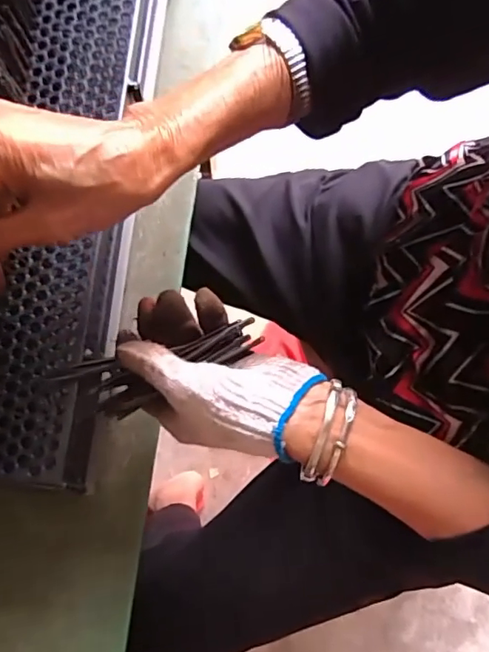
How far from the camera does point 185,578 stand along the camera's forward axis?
0.50 metres

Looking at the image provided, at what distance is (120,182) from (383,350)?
0.748ft

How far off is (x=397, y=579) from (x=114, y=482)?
0.28 metres

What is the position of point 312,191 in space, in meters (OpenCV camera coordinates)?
(0.069, -0.131, 0.538)

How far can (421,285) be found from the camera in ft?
1.26

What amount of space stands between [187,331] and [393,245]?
0.19 m

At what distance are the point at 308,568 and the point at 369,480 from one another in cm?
26.3

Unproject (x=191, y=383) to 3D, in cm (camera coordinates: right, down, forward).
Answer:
(-3.0, 3.6, 30.5)

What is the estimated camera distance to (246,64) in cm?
32.8

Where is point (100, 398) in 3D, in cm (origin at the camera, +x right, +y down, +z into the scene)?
(-9.7, 5.2, 35.6)

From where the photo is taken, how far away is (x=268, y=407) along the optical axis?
0.946 feet

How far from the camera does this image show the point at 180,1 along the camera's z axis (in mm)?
531

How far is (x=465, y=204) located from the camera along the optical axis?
1.279 ft

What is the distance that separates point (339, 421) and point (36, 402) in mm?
198

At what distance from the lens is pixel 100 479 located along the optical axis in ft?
1.39

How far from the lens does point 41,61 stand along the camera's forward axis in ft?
1.37

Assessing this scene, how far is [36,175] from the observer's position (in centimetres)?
25.5
